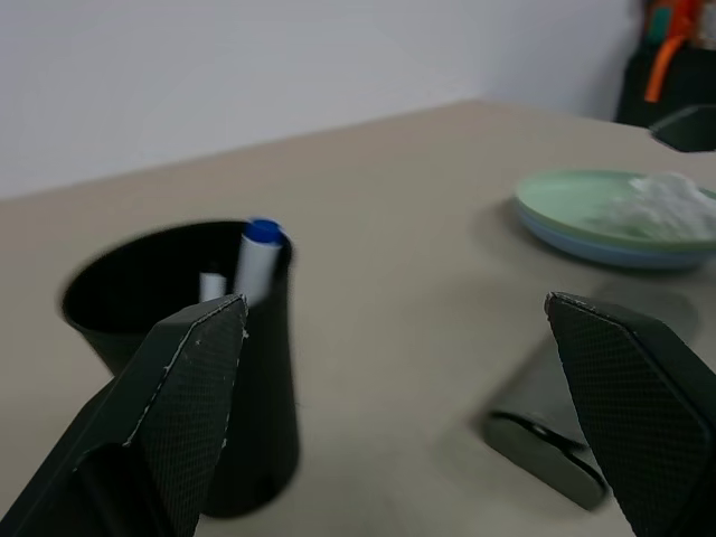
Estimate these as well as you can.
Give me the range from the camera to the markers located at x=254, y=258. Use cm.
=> The distance from the camera to the markers located at x=254, y=258 is 17.5 centimeters.
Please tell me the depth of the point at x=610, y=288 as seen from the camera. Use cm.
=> The point at x=610, y=288 has a depth from the camera of 33.6 centimeters.
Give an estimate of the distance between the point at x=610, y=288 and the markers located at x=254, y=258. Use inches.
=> The real-world distance between the point at x=610, y=288 and the markers located at x=254, y=258 is approximately 11.2 inches.
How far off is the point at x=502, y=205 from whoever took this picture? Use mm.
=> In camera coordinates, the point at x=502, y=205 has a depth of 469 millimeters.
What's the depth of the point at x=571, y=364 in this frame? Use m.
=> The depth of the point at x=571, y=364 is 0.094 meters.
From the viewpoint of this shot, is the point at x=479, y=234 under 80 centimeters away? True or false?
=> true
